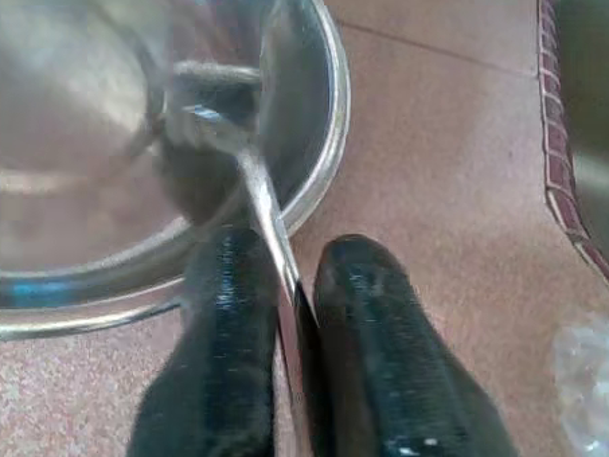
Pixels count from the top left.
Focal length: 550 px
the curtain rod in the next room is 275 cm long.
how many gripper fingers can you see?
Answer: two fingers
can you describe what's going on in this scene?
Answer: a gripper with two dark fingers is holding a shiny metal utensil by its handle, with the other end over a metal bowl. the bowl sits on a pinkish, speckled surface. there's a dark red edging with pale stitching on the right and something clear and crinkly near the lower right corner.
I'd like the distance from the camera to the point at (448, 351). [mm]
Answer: 69 mm
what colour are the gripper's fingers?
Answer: black
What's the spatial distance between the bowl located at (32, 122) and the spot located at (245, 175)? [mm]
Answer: 69 mm
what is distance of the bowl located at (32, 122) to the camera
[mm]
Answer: 154 mm
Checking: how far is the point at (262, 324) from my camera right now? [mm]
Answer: 71 mm
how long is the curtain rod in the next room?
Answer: the curtain rod is 275 cm long.
